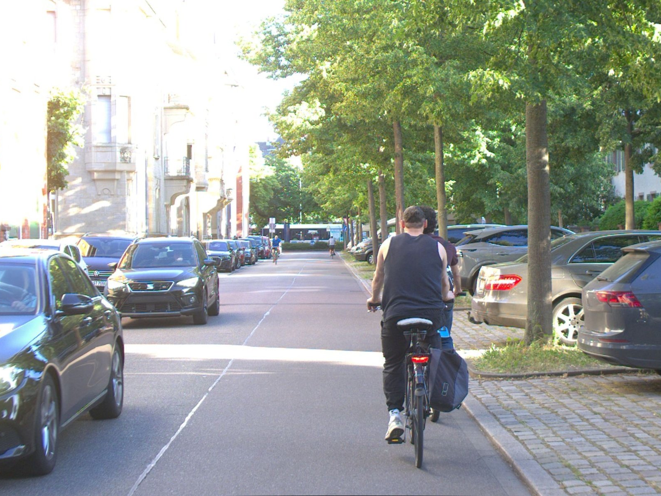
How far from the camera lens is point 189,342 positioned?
20.6 m

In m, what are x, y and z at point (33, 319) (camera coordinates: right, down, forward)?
(-2.04, 0.49, 9.72)

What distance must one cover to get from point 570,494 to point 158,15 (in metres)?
58.9

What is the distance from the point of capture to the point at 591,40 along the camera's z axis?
44.8 feet

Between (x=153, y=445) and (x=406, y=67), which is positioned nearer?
(x=153, y=445)

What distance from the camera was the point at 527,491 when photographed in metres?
8.67

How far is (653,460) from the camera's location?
30.4 feet

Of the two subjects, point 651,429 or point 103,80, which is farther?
point 103,80

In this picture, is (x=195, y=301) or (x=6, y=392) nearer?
(x=6, y=392)

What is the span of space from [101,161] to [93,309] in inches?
1953

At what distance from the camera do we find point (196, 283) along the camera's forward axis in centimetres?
2433

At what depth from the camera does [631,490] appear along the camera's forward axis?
27.3 feet

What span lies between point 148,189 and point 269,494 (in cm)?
5338

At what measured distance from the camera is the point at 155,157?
64370 mm

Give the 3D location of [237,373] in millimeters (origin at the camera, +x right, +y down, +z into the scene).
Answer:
(-1045, 1402, 15954)

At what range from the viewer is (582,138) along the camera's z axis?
37411 millimetres

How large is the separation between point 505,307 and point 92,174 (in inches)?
1687

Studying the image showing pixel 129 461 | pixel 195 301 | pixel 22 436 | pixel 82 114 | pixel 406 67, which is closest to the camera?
pixel 22 436

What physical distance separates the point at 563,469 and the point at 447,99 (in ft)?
64.3

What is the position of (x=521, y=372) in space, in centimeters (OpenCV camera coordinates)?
(202, 130, 1488)

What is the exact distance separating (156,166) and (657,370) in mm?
53350

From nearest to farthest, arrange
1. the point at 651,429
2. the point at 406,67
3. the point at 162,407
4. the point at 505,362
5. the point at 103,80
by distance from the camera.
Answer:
the point at 651,429, the point at 162,407, the point at 505,362, the point at 406,67, the point at 103,80

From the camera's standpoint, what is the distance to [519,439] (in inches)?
418
